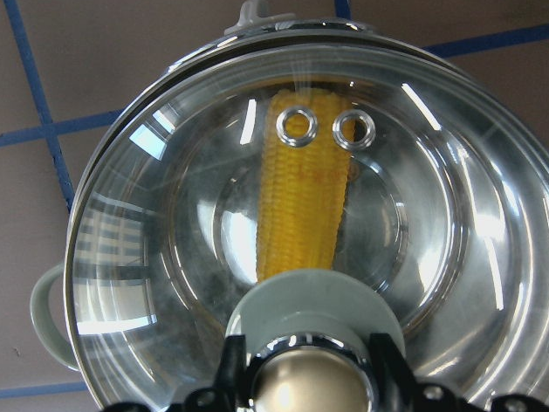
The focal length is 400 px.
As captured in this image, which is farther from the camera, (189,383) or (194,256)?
(194,256)

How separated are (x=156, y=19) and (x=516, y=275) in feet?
0.926

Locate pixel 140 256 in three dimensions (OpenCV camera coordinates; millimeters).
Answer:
(-77, 29, 231)

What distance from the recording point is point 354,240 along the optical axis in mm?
281

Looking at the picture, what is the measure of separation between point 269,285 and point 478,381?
13.3 centimetres

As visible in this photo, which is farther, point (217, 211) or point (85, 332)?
point (217, 211)

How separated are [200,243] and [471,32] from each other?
0.235 metres

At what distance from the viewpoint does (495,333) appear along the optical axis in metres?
0.205

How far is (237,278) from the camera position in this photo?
0.283m

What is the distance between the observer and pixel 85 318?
0.687 feet

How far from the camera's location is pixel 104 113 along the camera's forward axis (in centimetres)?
31.5

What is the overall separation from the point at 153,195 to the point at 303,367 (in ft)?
0.439

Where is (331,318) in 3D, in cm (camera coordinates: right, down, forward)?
(2.0, 4.0, 14.5)

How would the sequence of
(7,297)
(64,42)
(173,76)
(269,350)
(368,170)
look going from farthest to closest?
1. (7,297)
2. (64,42)
3. (368,170)
4. (173,76)
5. (269,350)

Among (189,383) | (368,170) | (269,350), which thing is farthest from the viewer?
(368,170)

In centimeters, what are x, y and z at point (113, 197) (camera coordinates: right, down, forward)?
(-7.9, -0.4, 20.0)

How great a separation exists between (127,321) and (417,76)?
0.194 metres

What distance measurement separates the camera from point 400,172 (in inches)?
9.89

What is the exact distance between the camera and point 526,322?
193 millimetres

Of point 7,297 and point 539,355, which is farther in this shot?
point 7,297

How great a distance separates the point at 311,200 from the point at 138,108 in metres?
0.101

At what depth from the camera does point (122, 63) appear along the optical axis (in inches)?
11.94

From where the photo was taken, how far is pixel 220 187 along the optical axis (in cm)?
26.4
